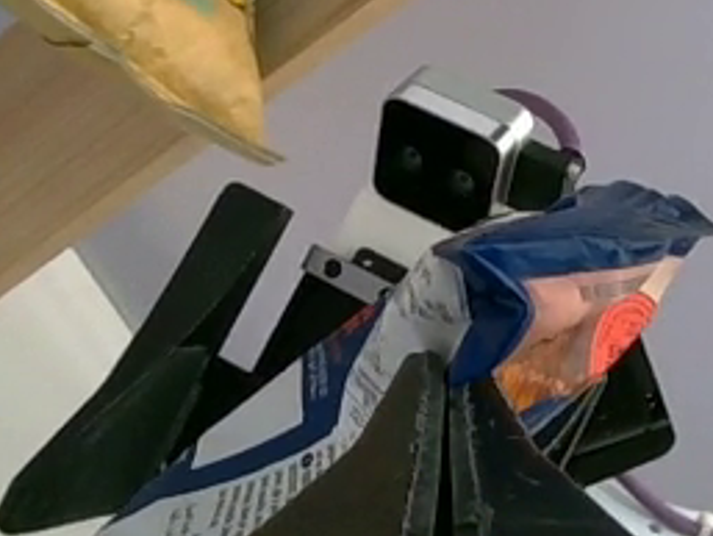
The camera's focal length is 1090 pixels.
So is the surface at x=292, y=151 further from the camera than 200 centimeters, would you say?
[A] Yes [B] No
=> B
distance from camera to the surface at x=6, y=417?
[A] 66.1 centimeters [B] 18.5 centimeters [C] 35.0 centimeters
=> A
Compute the depth of the surface at x=389, y=473 in camera coordinates.
[A] 6.1 centimeters [B] 17.5 centimeters [C] 10.3 centimeters
=> C
Find the depth of the surface at x=120, y=390.
[A] 29.4 centimeters [B] 20.5 centimeters
=> A
Estimate the distance between the camera and the surface at x=384, y=206.
[A] 34.9 centimeters [B] 75.2 centimeters [C] 161.9 centimeters
=> A
